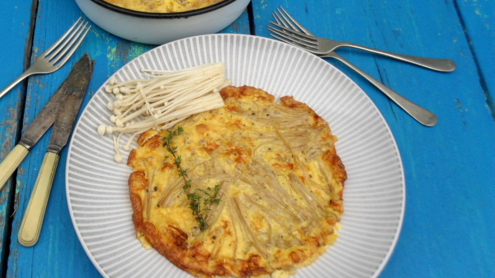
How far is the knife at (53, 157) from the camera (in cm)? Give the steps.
Edge pixels: (87, 53), (24, 246)
True size parallel to the image plane ≈ 17.9 cm
Apparent size = √((87 - 24)² + (246 - 53)²) = 203 px
Focal length ≈ 610 px
Depth = focal length · true size / apparent size = 610 · 17.9 / 203 = 53.8 cm
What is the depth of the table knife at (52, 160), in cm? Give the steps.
Edge pixels: (87, 53), (24, 246)
True size parallel to the image plane ≈ 18.0 cm
Apparent size = √((87 - 24)² + (246 - 53)²) = 203 px
Depth = focal length · true size / apparent size = 610 · 18.0 / 203 = 54.1 cm
